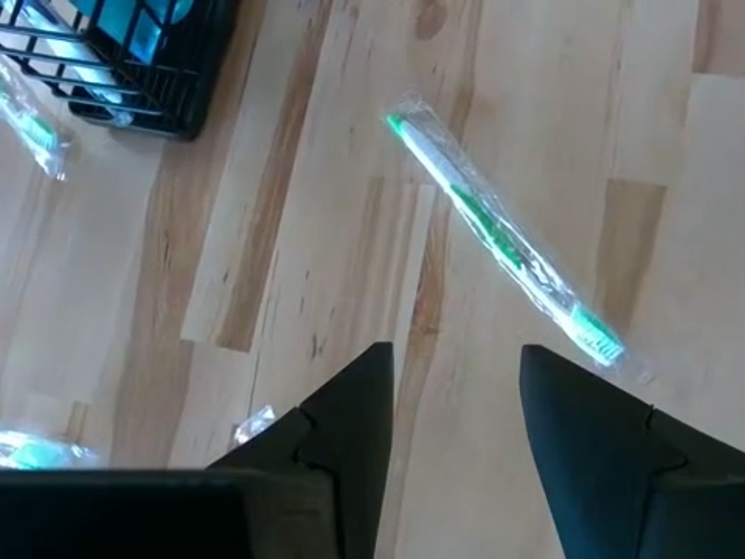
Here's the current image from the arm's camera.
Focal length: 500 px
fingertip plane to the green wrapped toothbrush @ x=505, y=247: 0.17 meters
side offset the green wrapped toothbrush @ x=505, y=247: right: 0.04 meters
